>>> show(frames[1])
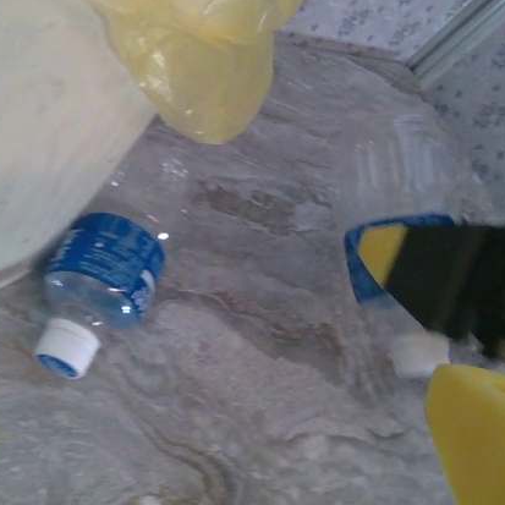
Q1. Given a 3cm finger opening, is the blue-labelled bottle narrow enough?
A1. No.

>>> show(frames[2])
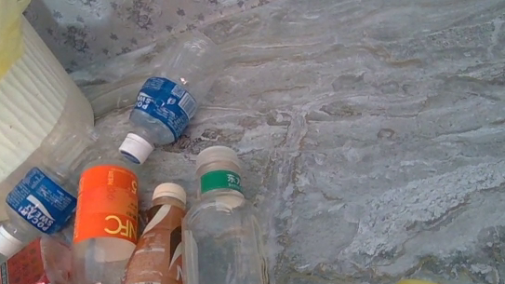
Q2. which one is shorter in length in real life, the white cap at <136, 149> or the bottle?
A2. white cap

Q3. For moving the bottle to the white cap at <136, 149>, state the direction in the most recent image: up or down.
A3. down

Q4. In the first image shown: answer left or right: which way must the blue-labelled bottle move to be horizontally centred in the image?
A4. right

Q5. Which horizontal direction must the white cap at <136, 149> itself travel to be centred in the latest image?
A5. right

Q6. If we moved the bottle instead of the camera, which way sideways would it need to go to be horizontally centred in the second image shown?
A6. right

